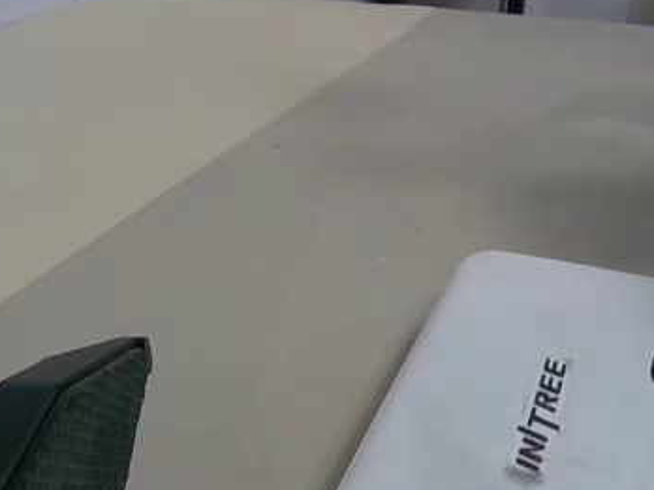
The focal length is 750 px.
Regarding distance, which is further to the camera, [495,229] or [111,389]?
[495,229]

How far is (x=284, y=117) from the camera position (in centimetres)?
49.1

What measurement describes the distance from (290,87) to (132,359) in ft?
1.537

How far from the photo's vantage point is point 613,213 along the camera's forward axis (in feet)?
1.172

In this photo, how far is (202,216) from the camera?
0.367m

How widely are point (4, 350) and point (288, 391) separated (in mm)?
114

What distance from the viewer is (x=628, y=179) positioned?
390mm

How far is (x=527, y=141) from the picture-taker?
44.3 cm

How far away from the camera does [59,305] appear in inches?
11.89

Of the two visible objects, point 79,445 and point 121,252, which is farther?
point 121,252

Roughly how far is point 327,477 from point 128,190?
240 millimetres

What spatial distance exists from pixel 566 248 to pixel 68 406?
0.285m

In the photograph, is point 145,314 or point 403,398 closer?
point 403,398

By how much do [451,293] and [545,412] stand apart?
0.213 ft

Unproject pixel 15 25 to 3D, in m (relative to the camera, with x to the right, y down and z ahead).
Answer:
(-0.303, -0.214, 0.757)

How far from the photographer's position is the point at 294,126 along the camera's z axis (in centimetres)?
47.2

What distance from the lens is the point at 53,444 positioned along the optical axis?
7.0 cm

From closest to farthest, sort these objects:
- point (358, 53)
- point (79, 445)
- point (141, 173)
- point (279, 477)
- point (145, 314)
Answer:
point (79, 445) < point (279, 477) < point (145, 314) < point (141, 173) < point (358, 53)

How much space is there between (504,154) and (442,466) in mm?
272

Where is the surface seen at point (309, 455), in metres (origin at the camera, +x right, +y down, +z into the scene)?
(-0.005, 0.061, 0.212)

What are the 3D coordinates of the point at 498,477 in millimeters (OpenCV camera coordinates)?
(43, 58, 179)

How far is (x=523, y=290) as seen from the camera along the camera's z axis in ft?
0.831

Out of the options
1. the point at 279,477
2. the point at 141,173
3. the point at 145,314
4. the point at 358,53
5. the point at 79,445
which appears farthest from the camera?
the point at 358,53
